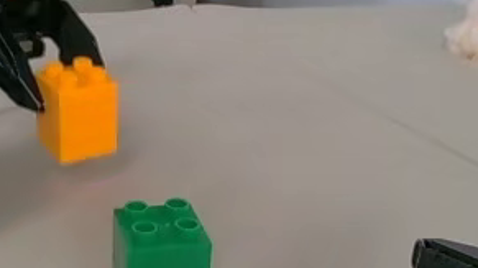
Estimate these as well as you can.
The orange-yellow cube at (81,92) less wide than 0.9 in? no
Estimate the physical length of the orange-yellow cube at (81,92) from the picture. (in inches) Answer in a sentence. The longest side of the orange-yellow cube at (81,92) is approximately 2.1 in.
